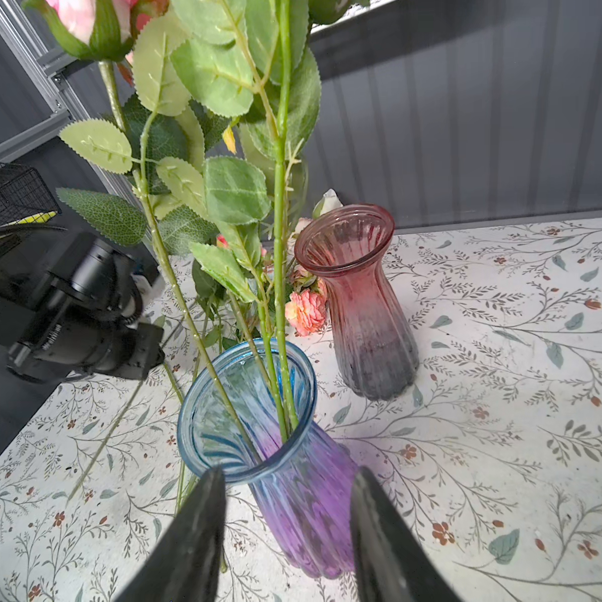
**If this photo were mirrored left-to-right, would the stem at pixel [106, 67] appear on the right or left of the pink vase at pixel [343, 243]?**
right

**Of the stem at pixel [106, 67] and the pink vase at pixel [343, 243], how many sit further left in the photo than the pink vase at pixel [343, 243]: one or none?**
one

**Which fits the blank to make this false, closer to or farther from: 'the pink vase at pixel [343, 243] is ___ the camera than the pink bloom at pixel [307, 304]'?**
farther from

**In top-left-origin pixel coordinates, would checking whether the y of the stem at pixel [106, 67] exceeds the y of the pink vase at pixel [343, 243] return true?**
no

